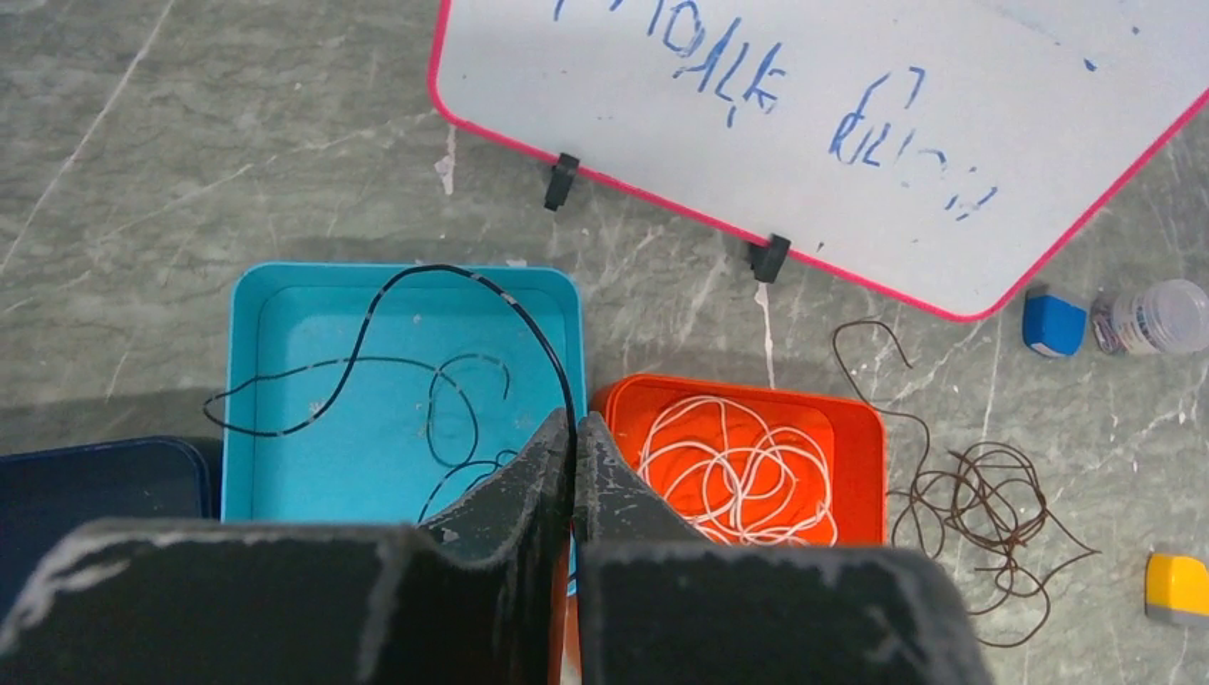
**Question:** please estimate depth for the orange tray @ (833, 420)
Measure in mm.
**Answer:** 438 mm

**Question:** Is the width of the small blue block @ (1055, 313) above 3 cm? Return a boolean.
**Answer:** true

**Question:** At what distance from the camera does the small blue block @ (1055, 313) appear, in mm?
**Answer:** 493 mm

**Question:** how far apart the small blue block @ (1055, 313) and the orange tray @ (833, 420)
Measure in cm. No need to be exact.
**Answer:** 22 cm

